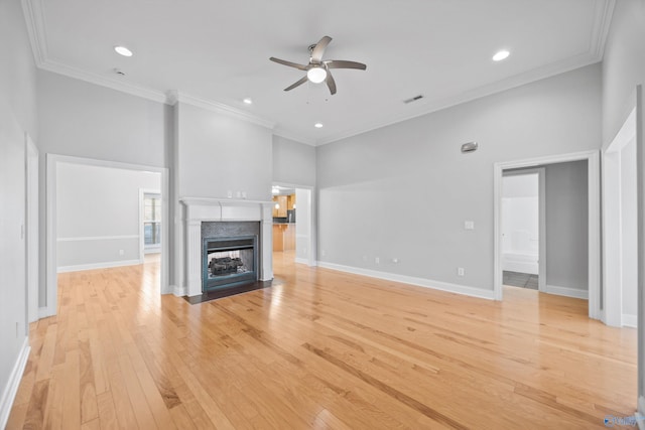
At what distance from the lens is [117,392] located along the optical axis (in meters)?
1.85

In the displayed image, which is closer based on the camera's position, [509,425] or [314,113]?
[509,425]

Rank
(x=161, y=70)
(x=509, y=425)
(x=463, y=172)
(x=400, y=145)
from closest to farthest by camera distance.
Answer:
(x=509, y=425)
(x=161, y=70)
(x=463, y=172)
(x=400, y=145)

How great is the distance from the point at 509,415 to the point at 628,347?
1.94 meters

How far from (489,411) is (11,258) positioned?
3.62 metres

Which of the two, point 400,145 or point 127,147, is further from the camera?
point 400,145

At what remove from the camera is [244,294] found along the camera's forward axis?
426cm

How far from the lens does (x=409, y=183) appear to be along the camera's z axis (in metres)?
4.92

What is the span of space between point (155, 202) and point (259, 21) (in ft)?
26.3

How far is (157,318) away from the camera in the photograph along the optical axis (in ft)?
10.5

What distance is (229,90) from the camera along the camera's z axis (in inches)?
159

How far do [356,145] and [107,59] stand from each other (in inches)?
173

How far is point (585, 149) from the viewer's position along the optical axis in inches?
128

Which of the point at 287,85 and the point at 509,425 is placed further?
the point at 287,85

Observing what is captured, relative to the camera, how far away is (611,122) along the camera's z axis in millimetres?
2646

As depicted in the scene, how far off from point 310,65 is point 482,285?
403cm

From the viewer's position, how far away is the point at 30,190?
2.93m

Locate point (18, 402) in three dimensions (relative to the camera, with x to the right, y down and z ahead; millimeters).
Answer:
(-2057, 1269, 1729)

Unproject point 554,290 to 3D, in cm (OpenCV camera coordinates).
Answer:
(383, 125, 421)

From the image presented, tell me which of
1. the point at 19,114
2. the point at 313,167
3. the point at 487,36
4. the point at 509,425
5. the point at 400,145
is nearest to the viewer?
the point at 509,425

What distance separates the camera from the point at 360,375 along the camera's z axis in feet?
6.70

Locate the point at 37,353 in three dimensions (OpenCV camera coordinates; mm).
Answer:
(-2617, 1279, 2348)

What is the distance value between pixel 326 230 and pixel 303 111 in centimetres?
292
